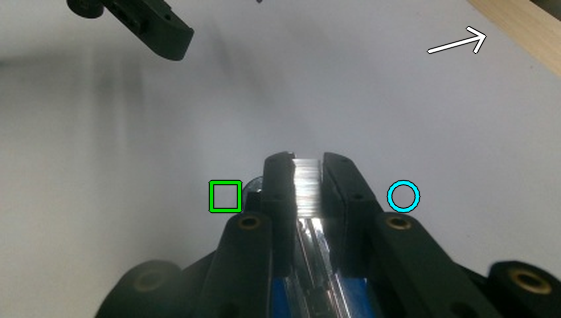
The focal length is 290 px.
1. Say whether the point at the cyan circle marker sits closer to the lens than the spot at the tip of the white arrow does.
Yes
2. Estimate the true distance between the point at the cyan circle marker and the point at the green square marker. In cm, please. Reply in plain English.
It comes to 11.2 cm.
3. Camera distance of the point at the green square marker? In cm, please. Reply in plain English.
I'd estimate 18.3 cm.
